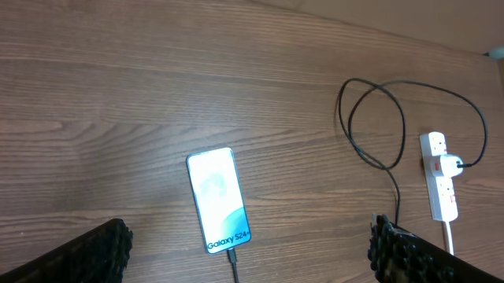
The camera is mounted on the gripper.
Input: How much reach is still needed along the approach axis to get level with the phone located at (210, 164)?
Output: about 28 cm
Input: lateral offset of the phone from the gripper fingers?
Output: left: 7 cm
